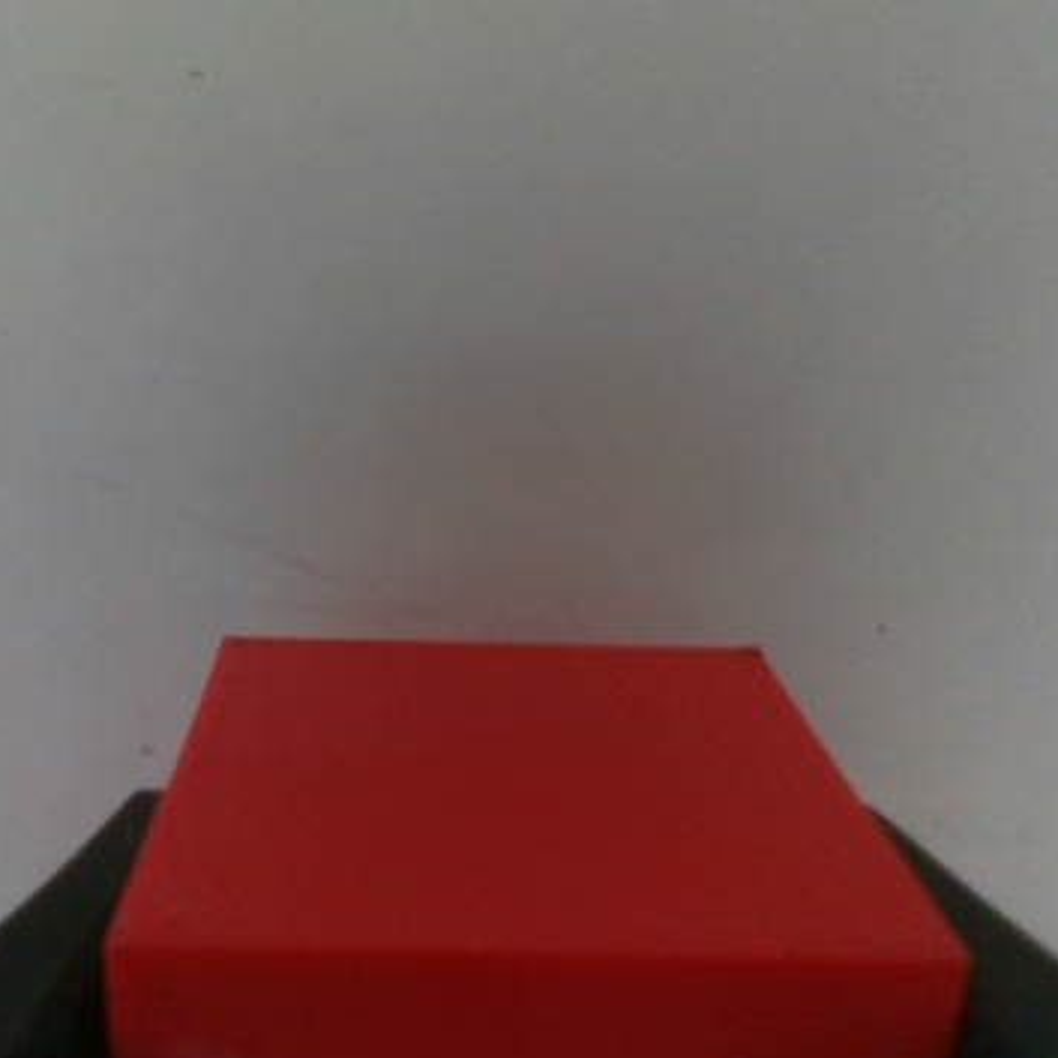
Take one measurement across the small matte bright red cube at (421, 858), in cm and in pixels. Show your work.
Physical span: about 5.6 cm
Edge pixels: (139, 858), (897, 858)
Span in pixels = 897 - 139 = 758 px
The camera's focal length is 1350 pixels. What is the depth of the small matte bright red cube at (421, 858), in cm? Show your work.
Distance = focal length * physical span / span in pixels = 1350 * 5.6 / 758 = 10.0 cm
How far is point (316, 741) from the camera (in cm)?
11.2
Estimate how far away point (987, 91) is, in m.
0.134
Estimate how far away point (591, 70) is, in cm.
13.4
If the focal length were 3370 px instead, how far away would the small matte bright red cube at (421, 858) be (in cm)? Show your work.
Distance = focal length * physical span / span in pixels = 3370 * 5.6 / 758 = 24.9 cm
